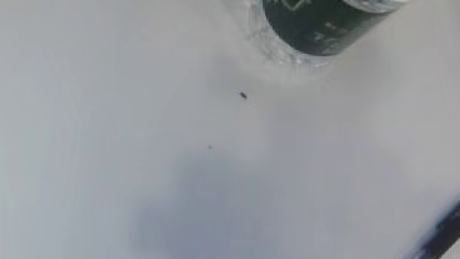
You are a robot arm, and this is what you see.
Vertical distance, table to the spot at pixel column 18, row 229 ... 0.0 cm
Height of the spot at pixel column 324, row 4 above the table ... 7.2 cm
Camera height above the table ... 30.8 cm
